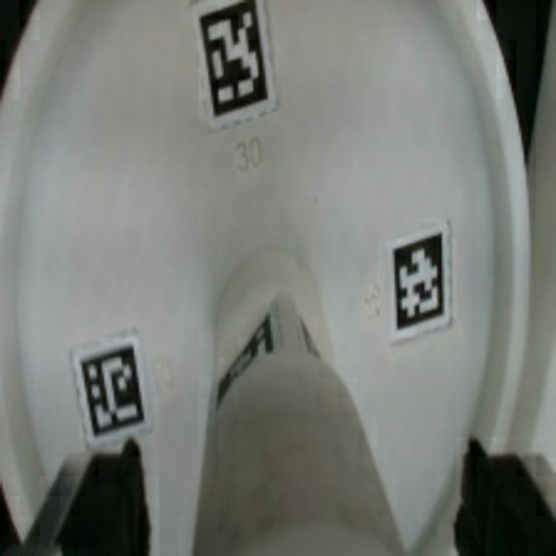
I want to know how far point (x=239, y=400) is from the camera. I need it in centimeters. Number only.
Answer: 9.4
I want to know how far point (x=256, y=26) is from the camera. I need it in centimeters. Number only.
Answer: 14.3
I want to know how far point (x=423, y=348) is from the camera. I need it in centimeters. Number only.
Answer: 17.2
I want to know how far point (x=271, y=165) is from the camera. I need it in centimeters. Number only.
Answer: 15.2
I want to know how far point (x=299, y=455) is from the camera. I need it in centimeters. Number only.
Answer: 7.7
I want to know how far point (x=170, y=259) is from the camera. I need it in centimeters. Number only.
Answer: 15.4
